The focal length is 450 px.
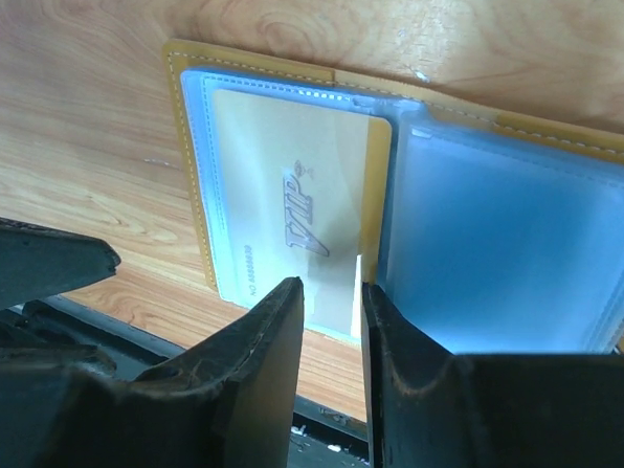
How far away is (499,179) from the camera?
0.095 m

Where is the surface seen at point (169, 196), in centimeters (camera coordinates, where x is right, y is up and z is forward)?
(-5.7, 1.5, 18.5)

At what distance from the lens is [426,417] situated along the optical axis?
1.80 inches

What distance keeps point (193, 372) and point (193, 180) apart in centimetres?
9.6

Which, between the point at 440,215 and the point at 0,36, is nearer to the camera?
the point at 440,215

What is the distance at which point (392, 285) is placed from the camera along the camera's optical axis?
130 millimetres

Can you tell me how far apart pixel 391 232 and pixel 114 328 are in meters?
0.241

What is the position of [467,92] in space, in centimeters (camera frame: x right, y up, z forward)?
(3.8, 3.4, 10.5)

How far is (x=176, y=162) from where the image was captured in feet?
0.565

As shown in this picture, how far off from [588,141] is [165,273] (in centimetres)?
18.5

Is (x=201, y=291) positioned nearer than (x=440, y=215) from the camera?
No

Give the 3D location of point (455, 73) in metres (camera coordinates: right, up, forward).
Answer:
(0.034, 0.038, 0.104)

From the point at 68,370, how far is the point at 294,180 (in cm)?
10.2

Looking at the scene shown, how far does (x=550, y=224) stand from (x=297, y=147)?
69mm

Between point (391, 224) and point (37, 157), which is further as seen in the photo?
point (37, 157)

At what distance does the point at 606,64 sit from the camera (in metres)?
0.088

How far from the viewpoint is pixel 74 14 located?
156 mm

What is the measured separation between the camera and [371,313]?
0.368 feet

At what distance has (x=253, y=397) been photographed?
0.267 ft

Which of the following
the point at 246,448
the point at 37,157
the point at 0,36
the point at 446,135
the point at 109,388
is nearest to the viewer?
the point at 109,388

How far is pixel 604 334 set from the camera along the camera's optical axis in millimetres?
97

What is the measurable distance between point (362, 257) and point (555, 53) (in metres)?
0.074

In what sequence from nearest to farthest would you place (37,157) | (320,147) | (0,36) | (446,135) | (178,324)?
1. (446,135)
2. (320,147)
3. (0,36)
4. (37,157)
5. (178,324)
